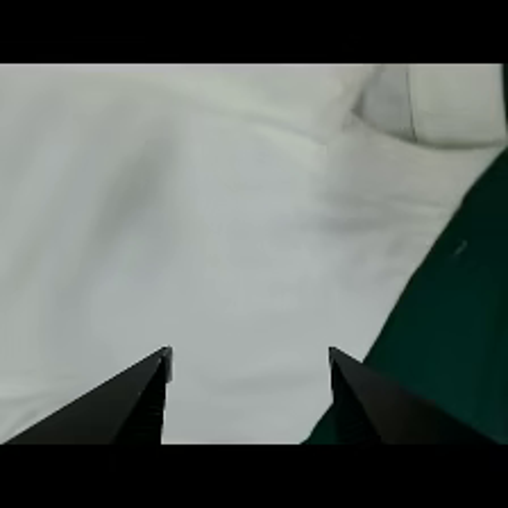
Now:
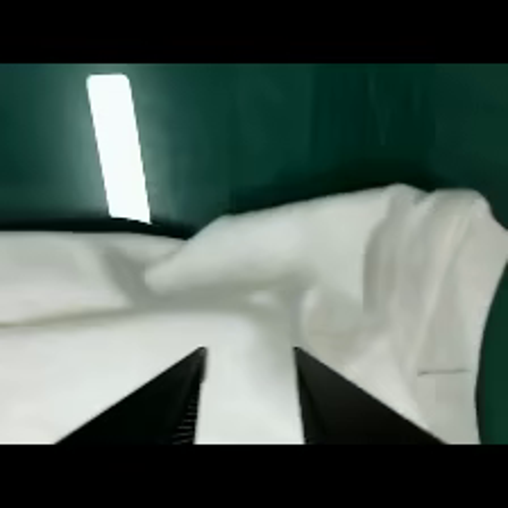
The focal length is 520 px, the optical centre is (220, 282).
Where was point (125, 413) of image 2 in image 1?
on the gripper
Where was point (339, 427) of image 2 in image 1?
on the gripper
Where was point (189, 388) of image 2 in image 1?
on the gripper
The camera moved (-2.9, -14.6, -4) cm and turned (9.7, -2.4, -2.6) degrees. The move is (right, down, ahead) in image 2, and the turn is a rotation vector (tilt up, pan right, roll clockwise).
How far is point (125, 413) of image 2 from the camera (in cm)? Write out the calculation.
Match in image 1: it moves with the camera, so can't triangulate
Depth by eye ≈ 11.8 cm
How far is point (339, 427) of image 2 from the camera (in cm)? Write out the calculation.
Match in image 1: it moves with the camera, so can't triangulate
Depth by eye ≈ 11.5 cm
